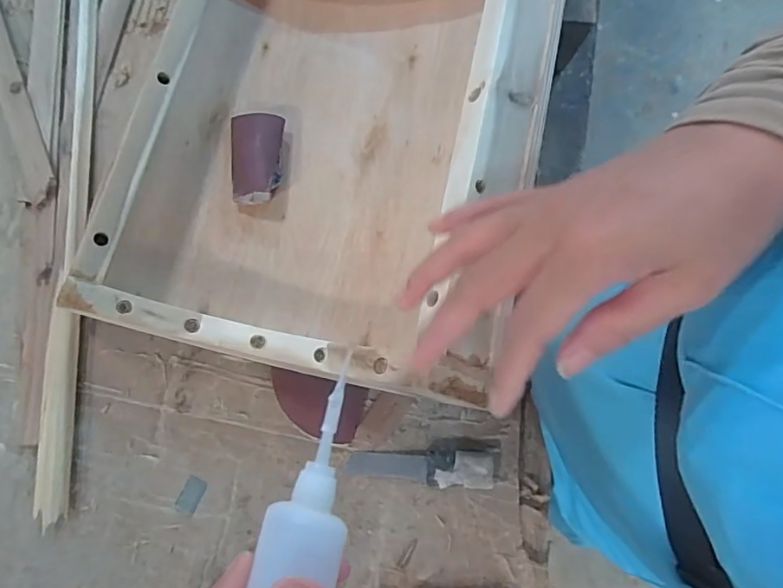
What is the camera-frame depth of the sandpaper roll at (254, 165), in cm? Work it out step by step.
Opposite edges: (257, 112), (257, 205)
Physical size parallel to the image plane ≈ 7.5 cm
Apparent size = 205 - 112 = 93 px
Focal length ≈ 510 px
Depth = focal length * physical size / apparent size = 510 * 7.5 / 93 = 41.1 cm
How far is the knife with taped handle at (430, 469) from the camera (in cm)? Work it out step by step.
Opposite edges: (346, 469), (494, 469)
Physical size parallel to the image plane ≈ 11.1 cm
Apparent size = 494 - 346 = 148 px
Depth = focal length * physical size / apparent size = 510 * 11.1 / 148 = 38.2 cm
